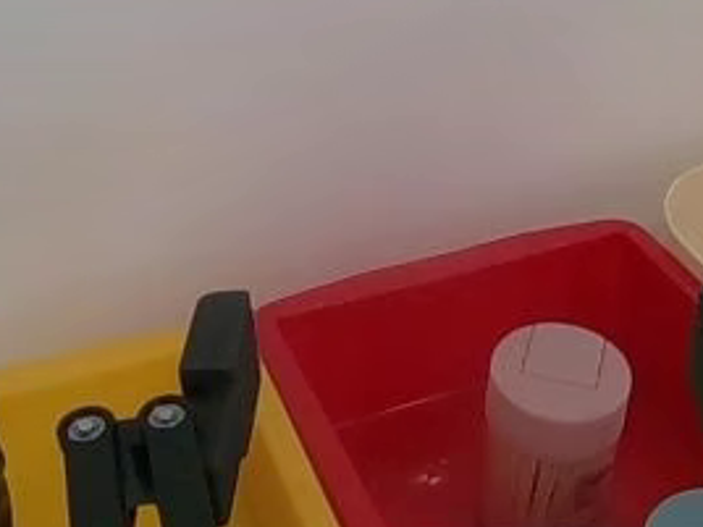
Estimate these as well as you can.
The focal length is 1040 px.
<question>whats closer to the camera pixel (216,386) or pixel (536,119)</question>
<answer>pixel (216,386)</answer>
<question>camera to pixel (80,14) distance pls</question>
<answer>36 cm</answer>
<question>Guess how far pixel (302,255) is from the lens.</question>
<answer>45 cm</answer>
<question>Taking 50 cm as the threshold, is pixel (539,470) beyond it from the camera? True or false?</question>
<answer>false</answer>
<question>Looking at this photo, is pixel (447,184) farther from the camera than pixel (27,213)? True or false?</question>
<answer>true</answer>
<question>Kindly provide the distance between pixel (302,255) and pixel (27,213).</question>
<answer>11 cm</answer>
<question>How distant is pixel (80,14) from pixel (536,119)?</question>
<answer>20 cm</answer>
